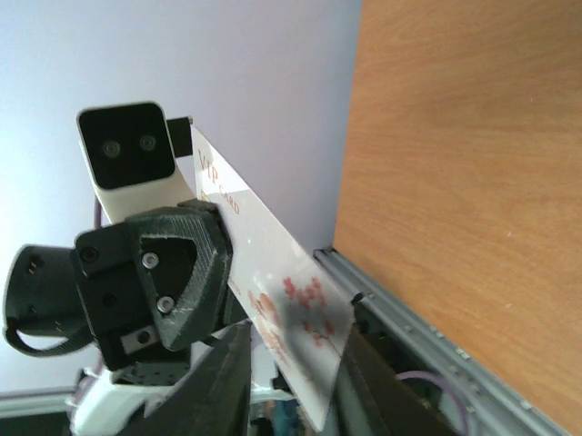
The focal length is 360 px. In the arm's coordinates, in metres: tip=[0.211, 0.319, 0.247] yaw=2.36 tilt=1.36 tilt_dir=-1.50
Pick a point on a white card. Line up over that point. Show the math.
White card: at (297, 309)
Spot straight below the gripper: (290, 341)
Gap right in the picture ≈ 0.011 m
Gap up in the picture ≈ 0.008 m
Picture right, in the arm's axes = (cos(yaw), sin(yaw)) = (cos(2.36), sin(2.36)) = (-0.710, 0.704)
Picture up, in the arm's axes = (-sin(yaw), cos(yaw)) = (-0.704, -0.710)
Move = gap right × picture right + gap up × picture up = 0.011 × (-0.710, 0.704) + 0.008 × (-0.704, -0.710) = (-0.013, 0.002) m
New position = tip + move = (0.211, 0.319) + (-0.013, 0.002) = (0.198, 0.321) m
Distance to move = √((-0.013)² + 0.002²) = 0.013 m
Lined up already (within 0.02 m)? 0.013 < 0.02, so yes
